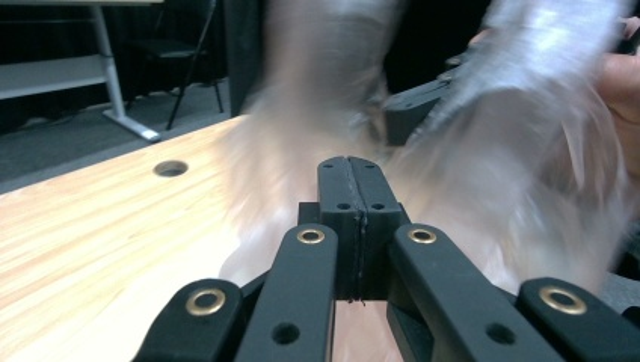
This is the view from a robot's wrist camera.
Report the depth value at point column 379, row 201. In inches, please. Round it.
About 3 inches.
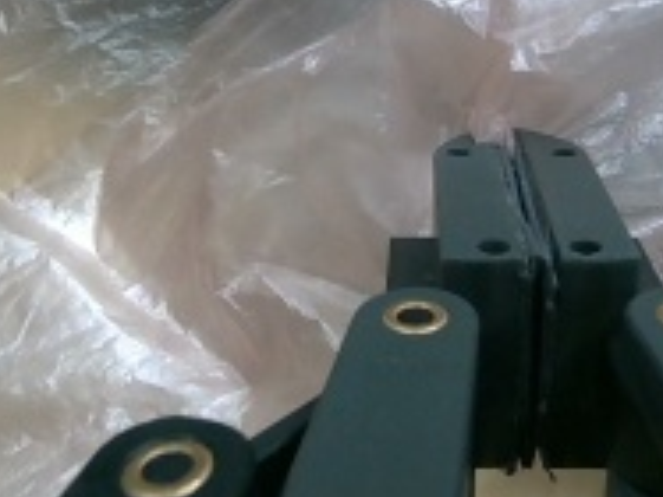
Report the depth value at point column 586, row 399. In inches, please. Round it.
About 3 inches.
